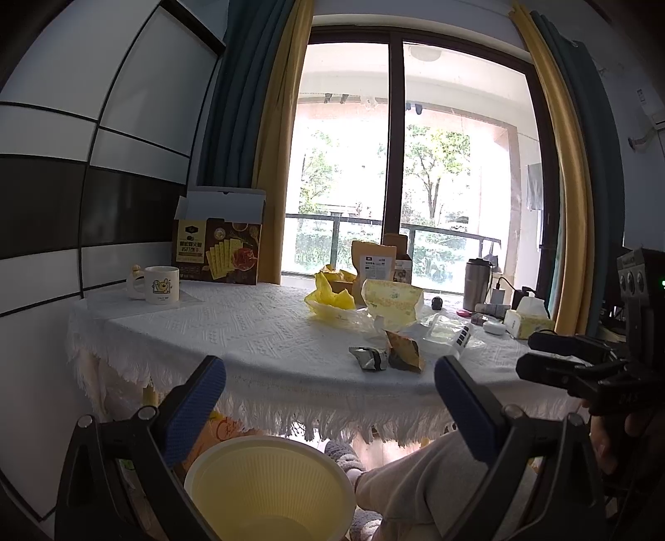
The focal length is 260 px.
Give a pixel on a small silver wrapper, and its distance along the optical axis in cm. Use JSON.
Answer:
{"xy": [368, 359], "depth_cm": 36.2}

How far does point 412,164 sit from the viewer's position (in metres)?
2.312

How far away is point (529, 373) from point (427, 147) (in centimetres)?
271.7

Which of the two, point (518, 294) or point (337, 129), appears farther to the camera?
point (337, 129)

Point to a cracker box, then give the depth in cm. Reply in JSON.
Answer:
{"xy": [218, 250], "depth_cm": 82.6}

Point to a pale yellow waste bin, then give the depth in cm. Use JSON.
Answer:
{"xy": [270, 487], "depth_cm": 32.7}

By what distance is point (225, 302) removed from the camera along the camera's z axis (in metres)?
0.627

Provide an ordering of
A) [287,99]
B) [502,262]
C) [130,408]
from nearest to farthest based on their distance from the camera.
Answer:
1. [130,408]
2. [287,99]
3. [502,262]

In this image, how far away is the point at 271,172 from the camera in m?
0.896

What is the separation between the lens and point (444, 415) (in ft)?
1.029

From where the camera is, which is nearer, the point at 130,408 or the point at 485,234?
the point at 130,408

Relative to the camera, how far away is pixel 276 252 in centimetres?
95.9

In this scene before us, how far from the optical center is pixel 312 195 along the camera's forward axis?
258.3 centimetres

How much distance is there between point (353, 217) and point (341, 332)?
85.40 inches

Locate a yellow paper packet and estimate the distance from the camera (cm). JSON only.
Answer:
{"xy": [391, 300], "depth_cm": 50.4}

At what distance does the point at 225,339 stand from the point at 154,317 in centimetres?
19.1

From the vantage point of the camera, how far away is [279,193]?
91.0 centimetres

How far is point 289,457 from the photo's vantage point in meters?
0.349

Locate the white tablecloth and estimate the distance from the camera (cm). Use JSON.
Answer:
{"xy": [233, 329], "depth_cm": 46.3}

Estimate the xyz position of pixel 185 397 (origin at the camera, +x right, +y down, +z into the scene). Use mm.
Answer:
(-52, 41, 75)

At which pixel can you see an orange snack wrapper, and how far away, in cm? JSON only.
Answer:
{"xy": [403, 352], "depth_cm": 35.7}

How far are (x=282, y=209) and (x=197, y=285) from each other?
0.419 meters

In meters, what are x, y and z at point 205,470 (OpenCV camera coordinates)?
(-0.177, 0.267, 0.262)
